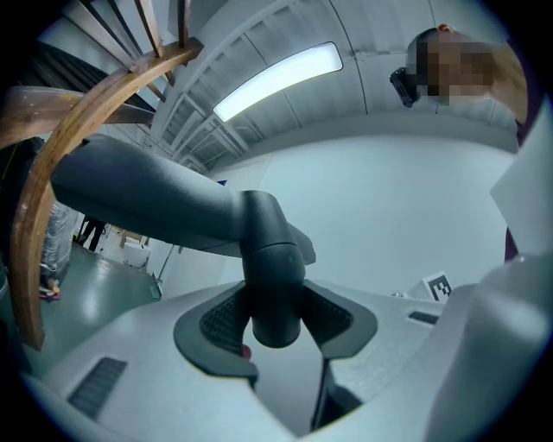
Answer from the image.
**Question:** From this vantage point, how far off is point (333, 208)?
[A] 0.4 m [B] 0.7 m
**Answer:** [B] 0.7 m

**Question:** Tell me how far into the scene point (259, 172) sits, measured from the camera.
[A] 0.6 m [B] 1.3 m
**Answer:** [B] 1.3 m

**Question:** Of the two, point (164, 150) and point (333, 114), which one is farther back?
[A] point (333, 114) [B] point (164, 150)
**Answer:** [B] point (164, 150)

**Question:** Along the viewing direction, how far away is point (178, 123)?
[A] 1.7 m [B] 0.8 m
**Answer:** [A] 1.7 m

